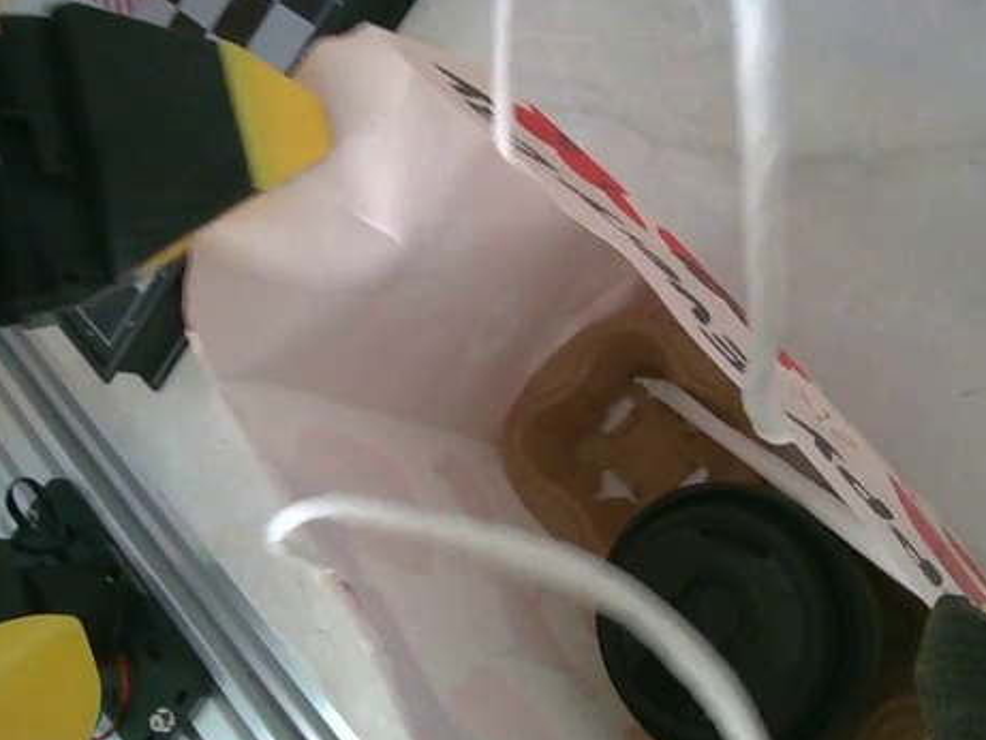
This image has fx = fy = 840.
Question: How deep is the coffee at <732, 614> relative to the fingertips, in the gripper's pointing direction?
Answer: 13.1 cm

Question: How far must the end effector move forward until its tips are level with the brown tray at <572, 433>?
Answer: 26.6 cm

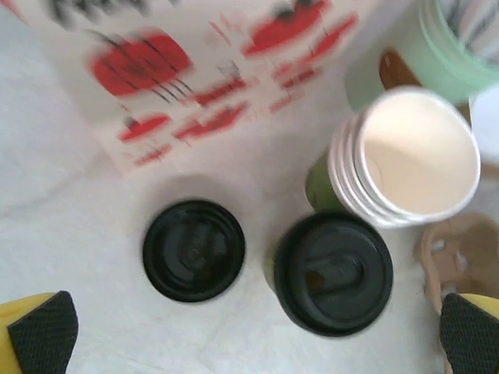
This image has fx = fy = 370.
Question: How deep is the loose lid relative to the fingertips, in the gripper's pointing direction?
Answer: 20.5 cm

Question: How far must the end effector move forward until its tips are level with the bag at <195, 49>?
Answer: 13.4 cm

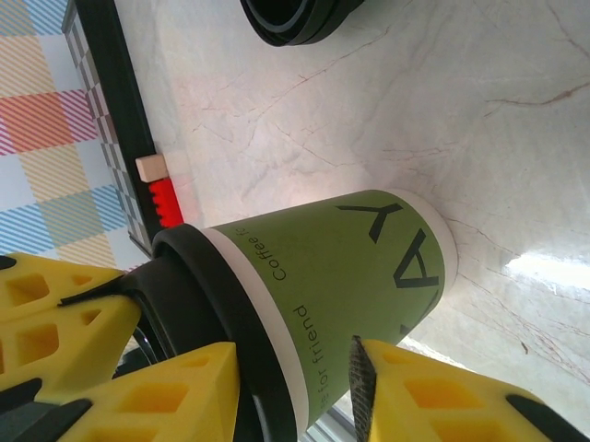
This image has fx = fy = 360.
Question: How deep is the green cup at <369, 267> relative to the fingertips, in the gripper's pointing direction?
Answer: 3.6 cm

